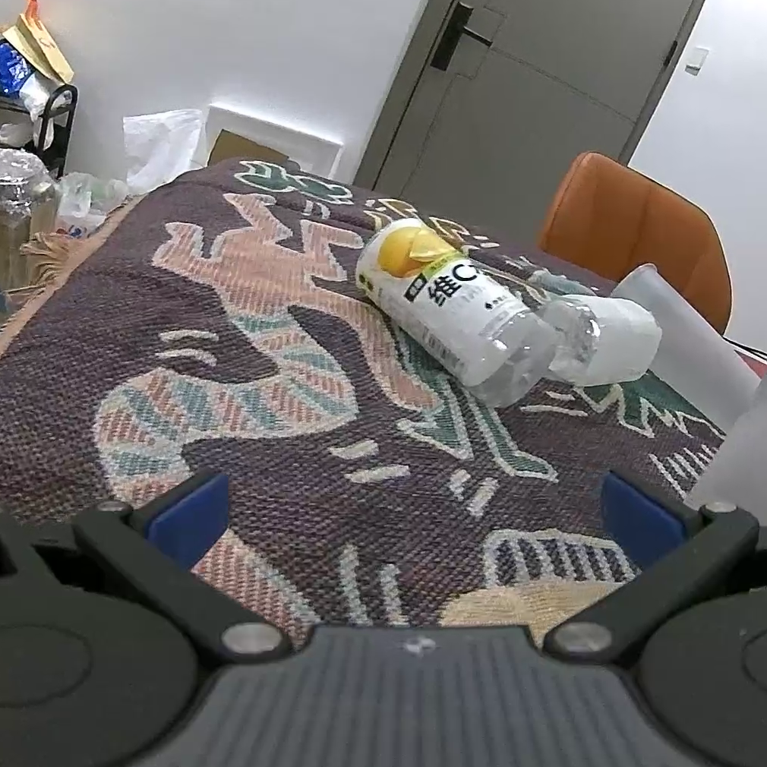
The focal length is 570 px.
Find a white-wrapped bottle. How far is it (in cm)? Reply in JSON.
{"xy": [463, 315], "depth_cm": 32.1}
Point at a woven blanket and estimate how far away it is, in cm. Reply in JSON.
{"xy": [210, 332], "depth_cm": 28.6}
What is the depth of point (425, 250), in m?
0.343
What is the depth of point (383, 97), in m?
1.667
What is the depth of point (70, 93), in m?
1.392
